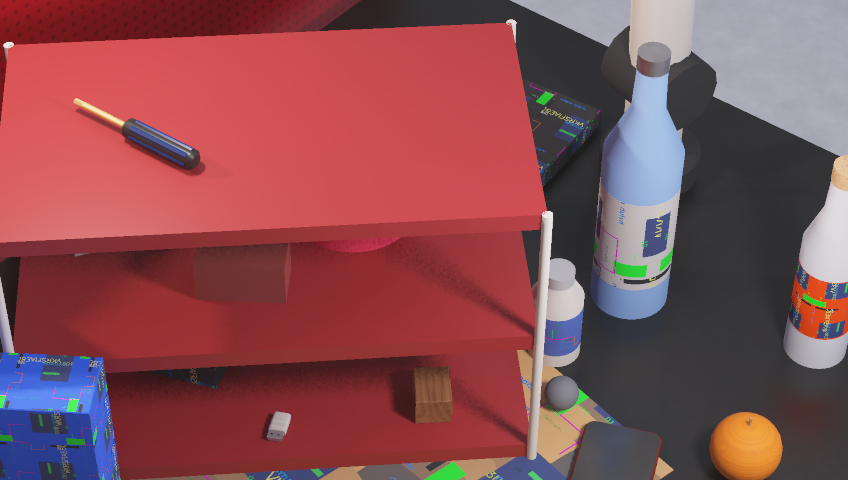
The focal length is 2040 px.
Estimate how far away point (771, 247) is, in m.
2.07
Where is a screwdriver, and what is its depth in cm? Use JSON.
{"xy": [150, 138], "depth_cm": 169.8}
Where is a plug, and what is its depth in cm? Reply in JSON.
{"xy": [278, 426], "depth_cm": 185.7}
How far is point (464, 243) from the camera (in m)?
1.84
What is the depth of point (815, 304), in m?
1.89
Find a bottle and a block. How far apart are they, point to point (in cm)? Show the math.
Bottle: pixel (638, 197), depth ≈ 188.5 cm
Block: pixel (243, 273), depth ≈ 176.0 cm
Gap in the image plane ≈ 36.1 cm
Depth gap = 188.5 - 176.0 = 12.5 cm
Straight-line distance = √(gap in the image plane² + depth gap²) = √(36.1² + 12.5²) = 38.2 cm
